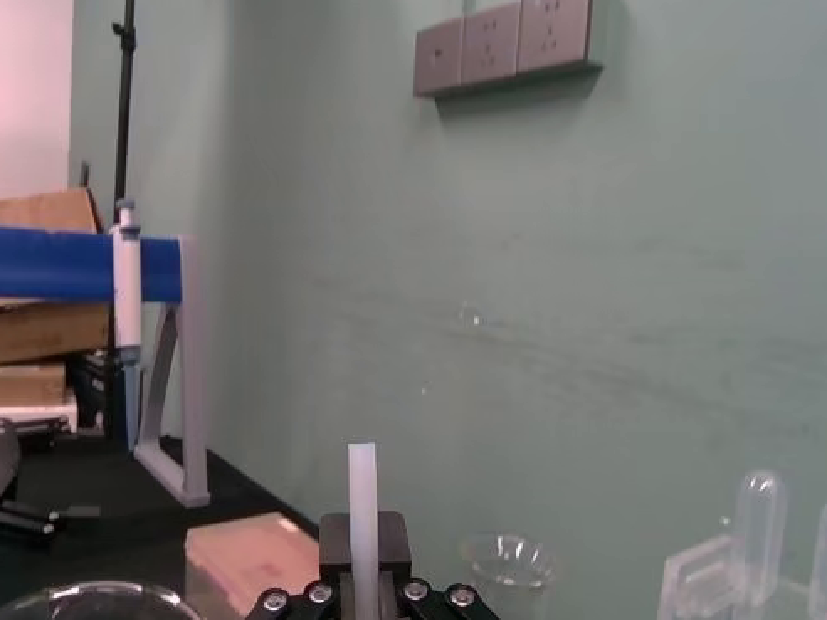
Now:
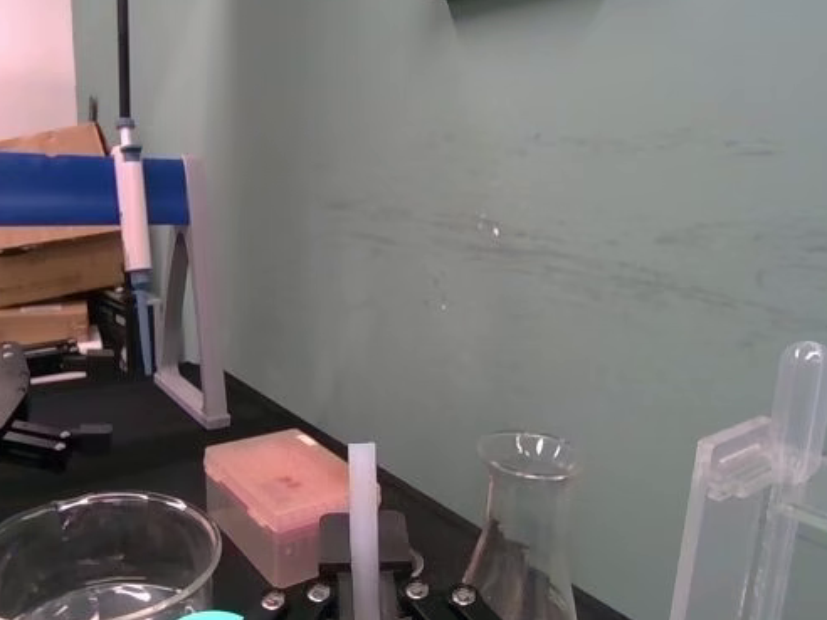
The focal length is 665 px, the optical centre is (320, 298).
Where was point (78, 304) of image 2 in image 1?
[55, 366]
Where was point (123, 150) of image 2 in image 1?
[122, 230]
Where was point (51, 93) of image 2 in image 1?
[44, 156]
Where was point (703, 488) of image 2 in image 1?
[671, 604]
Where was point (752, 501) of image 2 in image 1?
[716, 619]
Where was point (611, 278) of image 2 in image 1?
[585, 372]
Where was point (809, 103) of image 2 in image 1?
[766, 222]
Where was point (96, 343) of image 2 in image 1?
[71, 407]
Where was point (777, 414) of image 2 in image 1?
[738, 533]
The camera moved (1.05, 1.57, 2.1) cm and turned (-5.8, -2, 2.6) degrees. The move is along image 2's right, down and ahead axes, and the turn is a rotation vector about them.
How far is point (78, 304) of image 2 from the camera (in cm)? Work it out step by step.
In image 1: (55, 366)
Lens distortion: small
Without the rotation = (55, 366) rotated by (5.8, 2, -2.6) degrees = (85, 309)
Disparity in x = 85 - 78 = 7 px, too small to triangulate
Depth ≈ 183.5 cm
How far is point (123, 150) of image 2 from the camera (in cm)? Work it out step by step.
In image 1: (122, 230)
Lens distortion: small
Without the rotation = (122, 230) rotated by (5.8, 2, -2.6) degrees = (140, 171)
Disparity in y = 171 - 150 = 21 px
Pixels from centre = 171 - 298 = -127 px
Depth = (focal length · move down - pixels from centre · move ahead) / disparity = (665 · 1.57 - (-127) · 2.1) / 21 = (1044.05 - (-266.7)) / 21 = 1310.75 / 21 = 62.4 cm
